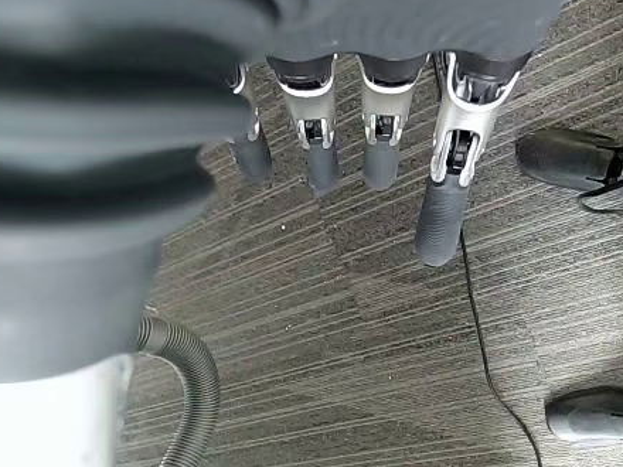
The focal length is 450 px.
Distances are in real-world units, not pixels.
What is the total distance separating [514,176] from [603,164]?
0.098 meters

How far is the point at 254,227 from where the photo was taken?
72.0 cm

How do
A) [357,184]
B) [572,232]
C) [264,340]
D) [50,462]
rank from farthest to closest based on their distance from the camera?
[264,340], [357,184], [572,232], [50,462]

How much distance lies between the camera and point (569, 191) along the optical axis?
52.8 cm

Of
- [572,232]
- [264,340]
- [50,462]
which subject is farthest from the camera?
[264,340]

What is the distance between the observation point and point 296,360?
744 mm

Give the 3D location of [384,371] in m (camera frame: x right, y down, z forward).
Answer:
(0.115, 0.217, 0.683)

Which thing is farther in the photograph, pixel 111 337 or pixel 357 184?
pixel 357 184

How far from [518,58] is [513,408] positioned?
640mm

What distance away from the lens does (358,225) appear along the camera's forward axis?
2.126 feet

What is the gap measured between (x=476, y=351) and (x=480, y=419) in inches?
4.31

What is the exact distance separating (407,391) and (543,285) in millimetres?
262

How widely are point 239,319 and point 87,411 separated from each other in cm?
72.3

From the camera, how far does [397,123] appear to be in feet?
0.535

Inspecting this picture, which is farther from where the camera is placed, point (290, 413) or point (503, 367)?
point (290, 413)

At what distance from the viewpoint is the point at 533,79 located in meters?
0.518

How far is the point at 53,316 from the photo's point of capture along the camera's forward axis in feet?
0.180

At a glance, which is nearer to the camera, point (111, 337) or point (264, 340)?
point (111, 337)

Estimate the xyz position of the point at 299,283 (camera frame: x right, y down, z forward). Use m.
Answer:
(-0.018, 0.081, 0.709)

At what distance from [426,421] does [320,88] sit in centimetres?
66.1

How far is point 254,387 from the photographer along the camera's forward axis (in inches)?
31.20

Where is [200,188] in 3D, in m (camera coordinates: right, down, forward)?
(-0.017, -0.007, 0.071)

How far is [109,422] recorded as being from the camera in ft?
0.233
